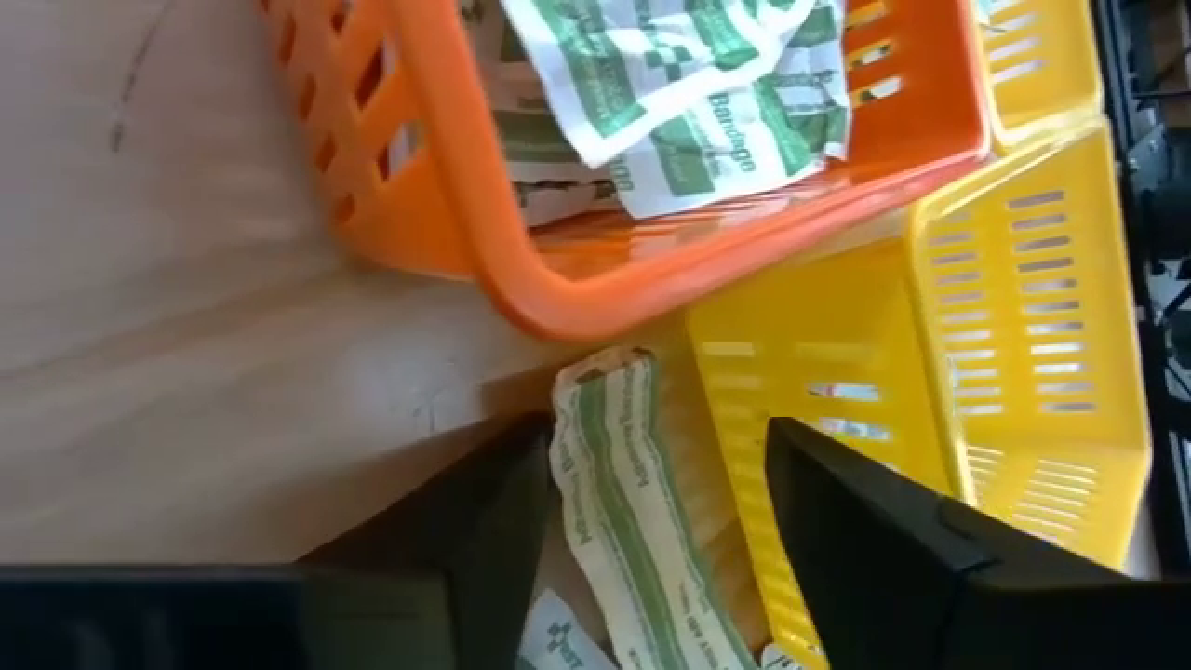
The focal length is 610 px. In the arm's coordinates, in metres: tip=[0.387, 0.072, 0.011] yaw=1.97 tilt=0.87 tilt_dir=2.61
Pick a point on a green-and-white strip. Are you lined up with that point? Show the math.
Green-and-white strip: at (624, 503)
Spot straight below the gripper: (622, 443)
Error right in the picture ≈ 0.002 m
Error up in the picture ≈ -0.012 m
Picture right, in the arm's axes = (cos(yaw), sin(yaw)) = (cos(1.97), sin(1.97)) = (-0.389, 0.921)
Picture up, in the arm's axes = (-sin(yaw), cos(yaw)) = (-0.921, -0.389)
Move = error right · picture right + error up · picture up = 0.002 · (-0.389, 0.921) + (-0.012) · (-0.921, -0.389) = (0.010, 0.007) m
Target = tip + move = (0.387, 0.072) + (0.010, 0.007) = (0.397, 0.079) m
Distance to move = √(0.010² + 0.007²) = 0.012 m
Lined up (within 0.02 m)? 0.012 < 0.02, so yes
